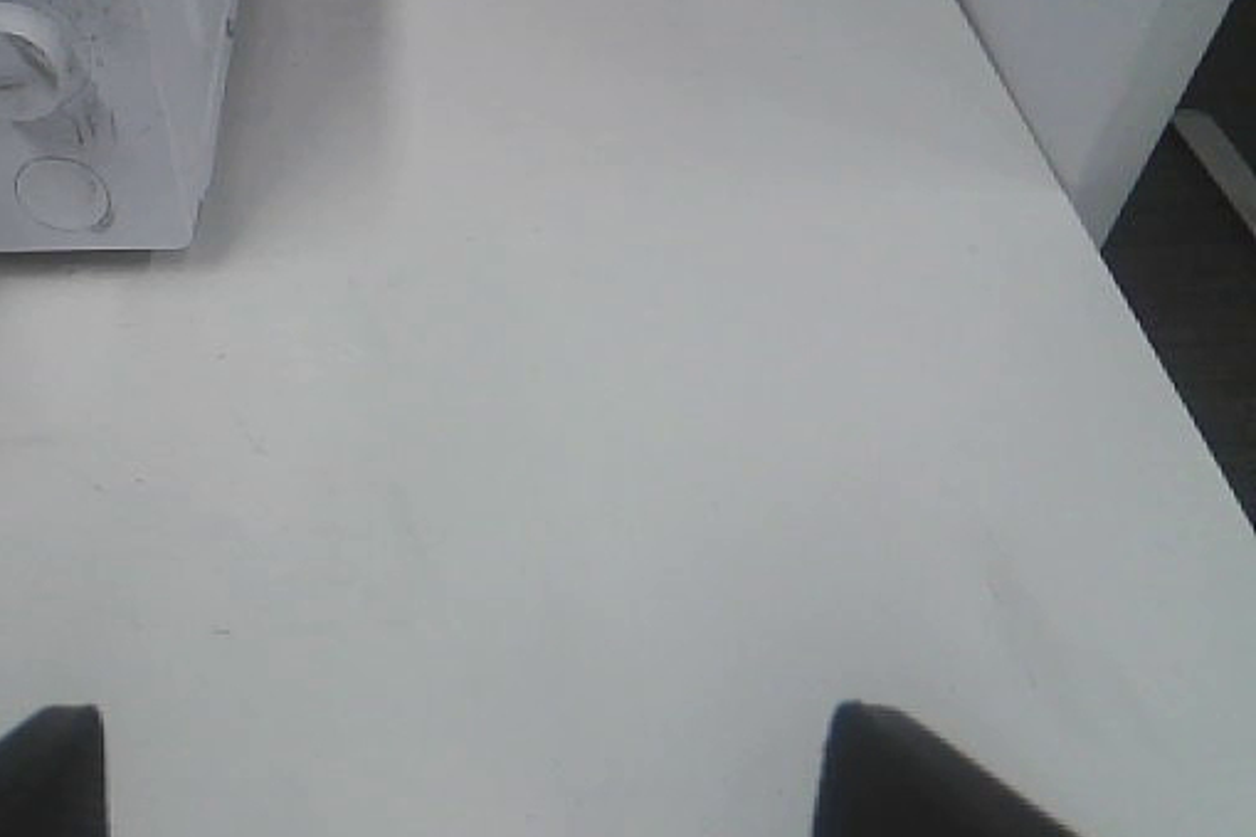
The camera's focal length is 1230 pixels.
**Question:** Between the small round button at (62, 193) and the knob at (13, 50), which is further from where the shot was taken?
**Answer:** The small round button sits farther back.

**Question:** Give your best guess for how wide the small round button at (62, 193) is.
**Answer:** Close to 3.5 cm.

